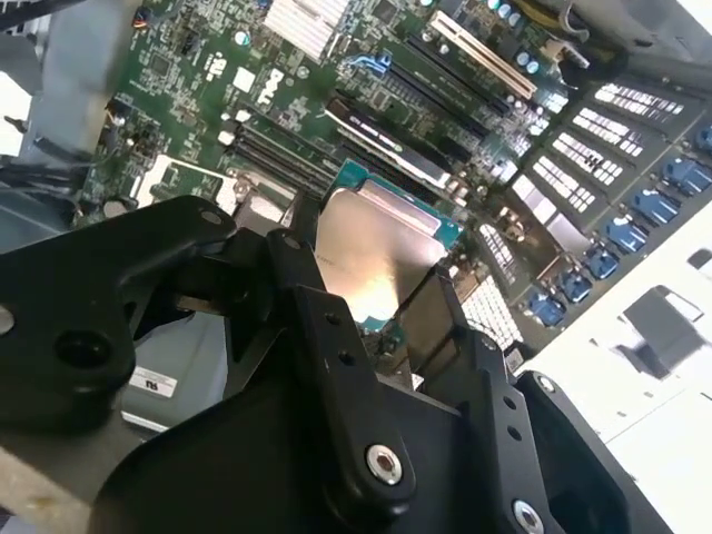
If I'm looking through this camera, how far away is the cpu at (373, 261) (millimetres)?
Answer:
about 143 mm
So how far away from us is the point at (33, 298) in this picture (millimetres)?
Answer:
about 64 mm
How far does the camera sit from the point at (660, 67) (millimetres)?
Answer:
about 236 mm
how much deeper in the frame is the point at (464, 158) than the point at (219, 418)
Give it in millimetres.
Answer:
about 273 mm
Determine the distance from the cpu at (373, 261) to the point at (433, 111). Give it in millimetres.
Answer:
about 218 mm
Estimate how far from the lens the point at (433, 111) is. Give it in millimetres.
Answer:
about 322 mm
